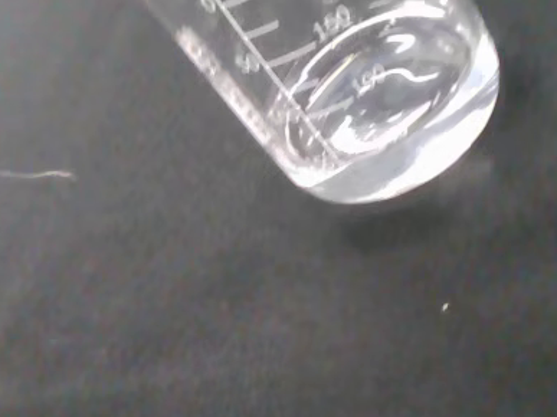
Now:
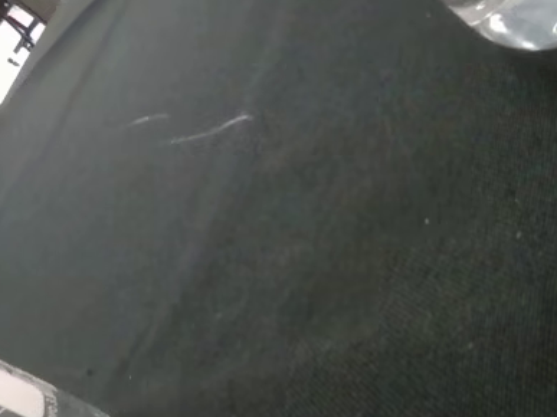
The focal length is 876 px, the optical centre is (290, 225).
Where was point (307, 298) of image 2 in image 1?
[134, 342]
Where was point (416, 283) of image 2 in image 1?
[218, 347]
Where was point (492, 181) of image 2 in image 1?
[271, 289]
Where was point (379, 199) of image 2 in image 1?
[190, 280]
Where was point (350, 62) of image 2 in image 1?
[163, 159]
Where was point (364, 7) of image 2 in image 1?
[174, 115]
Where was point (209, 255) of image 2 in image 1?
[38, 289]
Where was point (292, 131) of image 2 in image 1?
[113, 202]
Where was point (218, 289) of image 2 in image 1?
[50, 320]
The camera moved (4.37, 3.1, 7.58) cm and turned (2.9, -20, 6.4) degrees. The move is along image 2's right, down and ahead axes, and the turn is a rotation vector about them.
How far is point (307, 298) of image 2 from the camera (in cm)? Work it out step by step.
Match in image 1: (134, 342)
Lens distortion: small
Without the rotation = (134, 342) rotated by (-2.9, 20, -6.4) degrees = (459, 388)
Shift in x = 459 − 307 = 152 px
Pixels from centre = 459 − 290 = 169 px
Depth = (focal length × move right − pixels from centre × move ahead) ÷ shift = (876 × 4.37 − 169 × 7.58) ÷ 152 = (3828.12 − 1281.02) ÷ 152 = 2547.1 ÷ 152 = 16.8 cm
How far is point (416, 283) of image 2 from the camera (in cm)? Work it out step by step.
Match in image 1: (218, 347)
Lens distortion: small
Without the rotation = (218, 347) rotated by (-2.9, 20, -6.4) degrees = (547, 388)
Shift in x = 547 − 416 = 131 px
Pixels from centre = 547 − 290 = 257 px
Depth = (focal length × move right − pixels from centre × move ahead) ÷ shift = (876 × 4.37 − 257 × 7.58) ÷ 131 = (3828.12 − 1948.06) ÷ 131 = 1880.06 ÷ 131 = 14.4 cm
